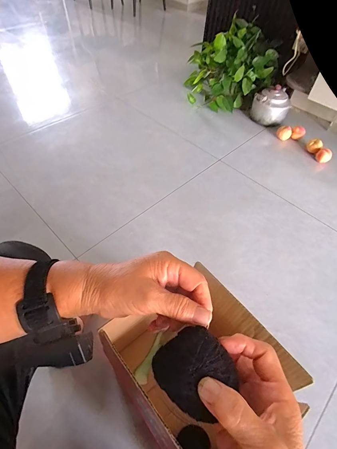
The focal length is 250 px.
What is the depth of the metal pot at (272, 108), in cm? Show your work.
Edge pixels: (270, 86), (270, 126)
True span ≈ 21.9 cm
Apparent span = 126 − 86 = 40 px
Depth = focal length × true span / apparent span = 250 × 21.9 / 40 = 136.9 cm
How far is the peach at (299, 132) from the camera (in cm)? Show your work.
Edge pixels: (291, 133), (305, 133)
True span ≈ 7.6 cm
Apparent span = 305 − 291 = 14 px
Depth = focal length × true span / apparent span = 250 × 7.6 / 14 = 135.7 cm
